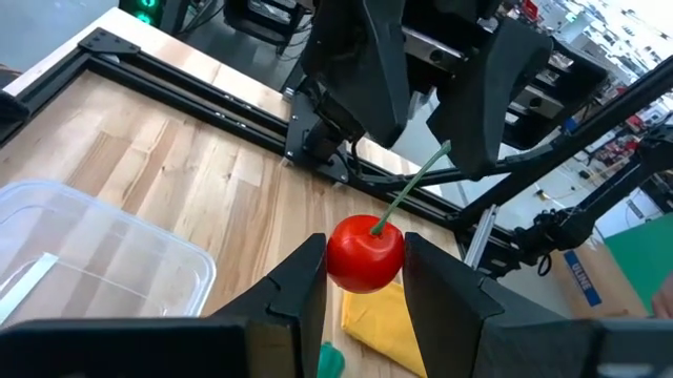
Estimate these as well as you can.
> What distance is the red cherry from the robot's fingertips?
14 millimetres
